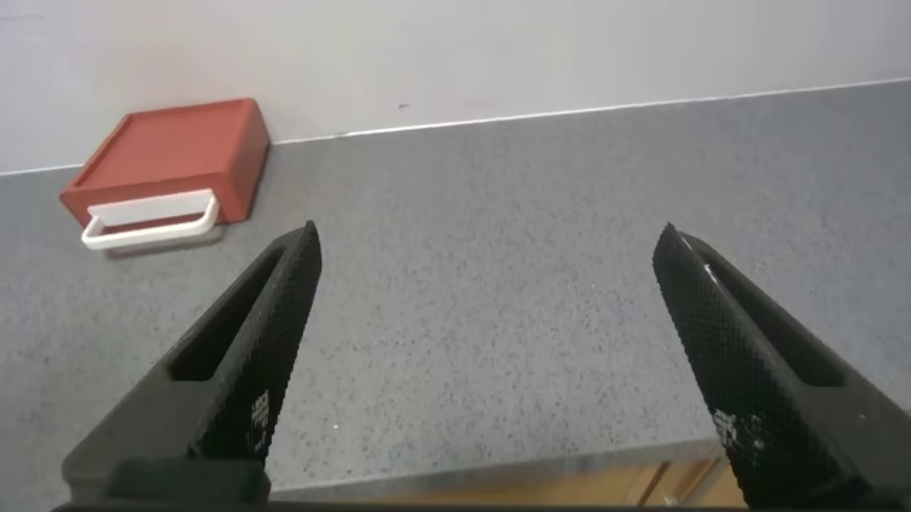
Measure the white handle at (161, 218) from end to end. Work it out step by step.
True size ≈ 15.6 cm
Edge pixels: (84, 229), (218, 210)
Apparent size = √((218 - 84)² + (229 - 210)²) = 135 px
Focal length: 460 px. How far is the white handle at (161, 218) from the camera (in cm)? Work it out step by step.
Distance from the camera = focal length × true size / apparent size = 460 × 15.6 / 135 = 53.2 cm
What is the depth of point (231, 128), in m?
0.630
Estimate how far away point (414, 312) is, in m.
0.480
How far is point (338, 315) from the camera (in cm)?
48.5
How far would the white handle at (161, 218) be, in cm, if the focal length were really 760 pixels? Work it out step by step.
Distance from the camera = focal length × true size / apparent size = 760 × 15.6 / 135 = 87.8 cm
